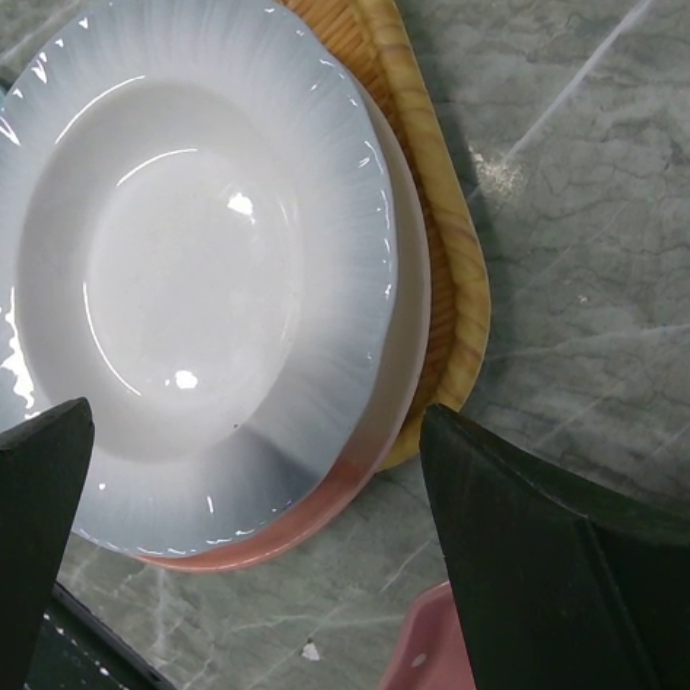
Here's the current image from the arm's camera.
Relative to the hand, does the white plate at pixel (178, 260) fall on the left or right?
The white plate at pixel (178, 260)? left.
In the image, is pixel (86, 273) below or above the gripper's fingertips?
Pixel (86, 273) appears above the gripper's fingertips in the image.
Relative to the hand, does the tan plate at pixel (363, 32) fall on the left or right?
The tan plate at pixel (363, 32)? right.
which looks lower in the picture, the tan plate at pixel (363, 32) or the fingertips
In the picture, the fingertips appear lower than the tan plate at pixel (363, 32).
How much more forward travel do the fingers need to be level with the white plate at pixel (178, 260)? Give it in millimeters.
Estimated 76 millimeters.
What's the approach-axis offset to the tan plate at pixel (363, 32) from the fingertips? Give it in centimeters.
The tan plate at pixel (363, 32): 11.4 centimeters.
